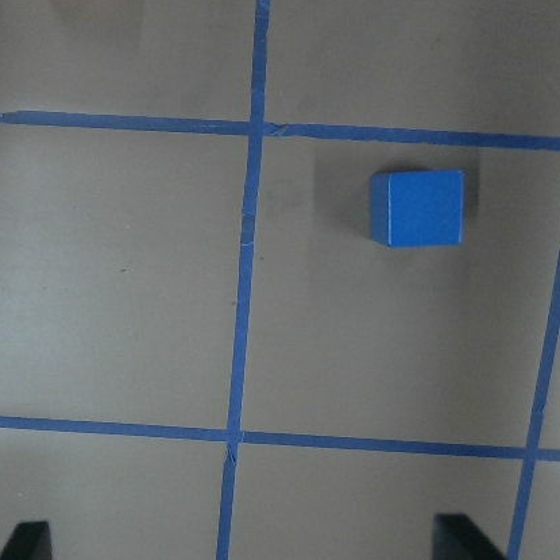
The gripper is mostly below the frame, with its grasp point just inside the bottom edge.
Distance and direction, both horizontal and vertical, from the gripper's aim to the blue block at [418, 205]? Round it. Spell it out. Right: thirteen centimetres; up: ten centimetres.
Along the gripper's axis, how far is the blue block at [418, 205] ahead of the jaws? Round it. Spell it out. Twenty-six centimetres.
